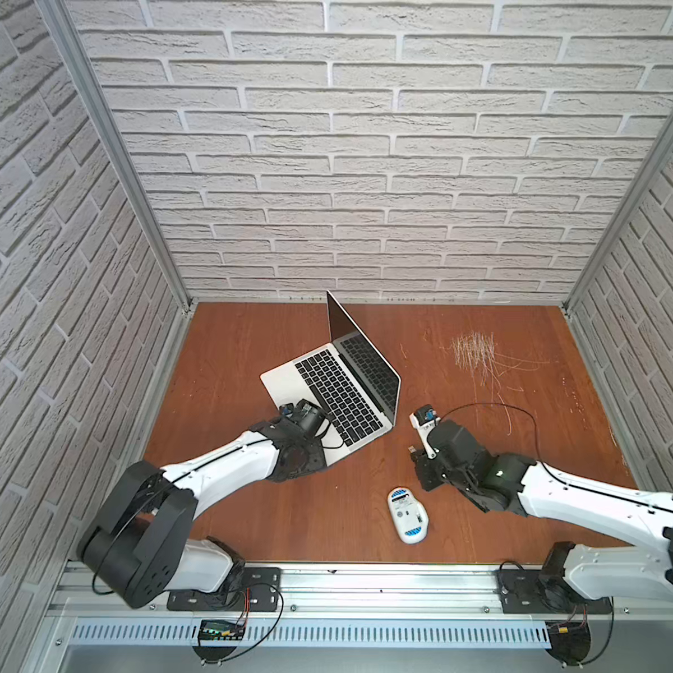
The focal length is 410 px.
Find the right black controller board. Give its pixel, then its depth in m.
(568, 639), 0.725 m
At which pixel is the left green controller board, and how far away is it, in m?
(211, 630), 0.736 m
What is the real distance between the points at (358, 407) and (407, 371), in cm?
17.7
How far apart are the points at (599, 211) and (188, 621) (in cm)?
127.2
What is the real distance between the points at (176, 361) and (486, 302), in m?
0.929
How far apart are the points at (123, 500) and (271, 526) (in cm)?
44.3
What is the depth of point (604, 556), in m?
0.595
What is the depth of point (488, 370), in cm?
107.8
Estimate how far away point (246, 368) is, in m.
1.089
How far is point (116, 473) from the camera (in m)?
0.941
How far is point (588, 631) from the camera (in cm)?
72.5
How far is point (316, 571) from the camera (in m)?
0.792
